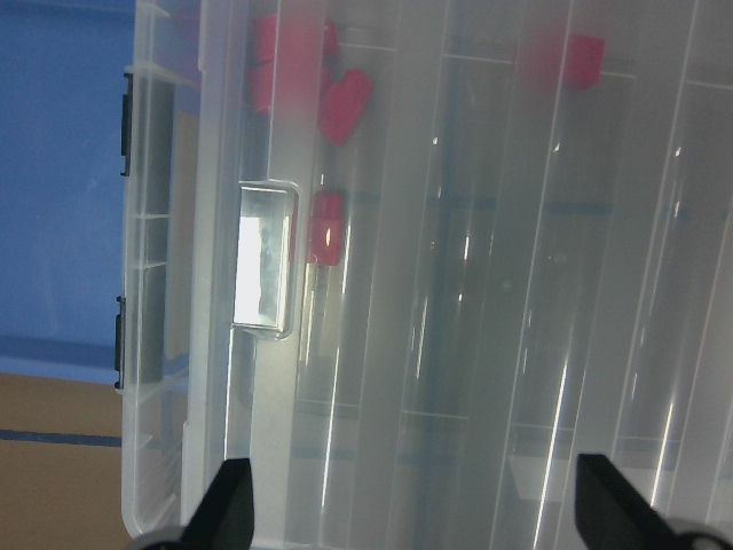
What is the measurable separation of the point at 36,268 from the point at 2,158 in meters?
0.096

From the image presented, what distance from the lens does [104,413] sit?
482mm

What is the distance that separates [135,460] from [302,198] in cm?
18.2

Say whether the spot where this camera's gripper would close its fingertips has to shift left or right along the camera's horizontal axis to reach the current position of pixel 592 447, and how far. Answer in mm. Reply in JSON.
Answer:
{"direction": "right", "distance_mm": 112}

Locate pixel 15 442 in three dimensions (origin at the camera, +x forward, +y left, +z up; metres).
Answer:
(0.489, 0.328, -0.153)

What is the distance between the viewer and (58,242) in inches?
17.98

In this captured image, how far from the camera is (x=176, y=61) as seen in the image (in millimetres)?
294

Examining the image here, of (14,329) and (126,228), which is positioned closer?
(126,228)

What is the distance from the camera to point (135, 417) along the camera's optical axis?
0.998 ft

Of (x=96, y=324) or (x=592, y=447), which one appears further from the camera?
(x=96, y=324)

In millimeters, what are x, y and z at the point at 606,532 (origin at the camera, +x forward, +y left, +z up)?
(127, -57, -61)

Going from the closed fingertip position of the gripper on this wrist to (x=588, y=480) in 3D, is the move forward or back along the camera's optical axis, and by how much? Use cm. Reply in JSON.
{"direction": "back", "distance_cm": 2.4}

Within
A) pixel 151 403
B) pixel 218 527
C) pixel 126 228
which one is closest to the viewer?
pixel 218 527

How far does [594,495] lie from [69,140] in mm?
468

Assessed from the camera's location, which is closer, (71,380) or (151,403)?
(151,403)

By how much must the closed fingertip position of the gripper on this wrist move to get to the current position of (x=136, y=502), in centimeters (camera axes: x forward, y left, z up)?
(15.3, 15.0, -7.6)

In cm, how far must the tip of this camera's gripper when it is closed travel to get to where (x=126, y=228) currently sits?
20.9

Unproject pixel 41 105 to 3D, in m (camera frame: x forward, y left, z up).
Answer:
(0.438, 0.271, 0.142)

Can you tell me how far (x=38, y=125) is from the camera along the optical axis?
441 mm

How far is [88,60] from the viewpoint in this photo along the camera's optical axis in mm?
431

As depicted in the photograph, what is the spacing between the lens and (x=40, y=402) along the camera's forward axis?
0.482 metres

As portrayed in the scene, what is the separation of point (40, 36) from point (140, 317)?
0.292 meters

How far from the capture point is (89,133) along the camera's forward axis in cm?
44.1

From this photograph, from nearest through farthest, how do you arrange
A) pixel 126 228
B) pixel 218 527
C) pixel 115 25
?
pixel 218 527 → pixel 126 228 → pixel 115 25

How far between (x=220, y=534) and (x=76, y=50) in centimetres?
44.6

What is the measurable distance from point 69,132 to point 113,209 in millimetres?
72

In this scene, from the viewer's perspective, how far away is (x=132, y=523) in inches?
12.25
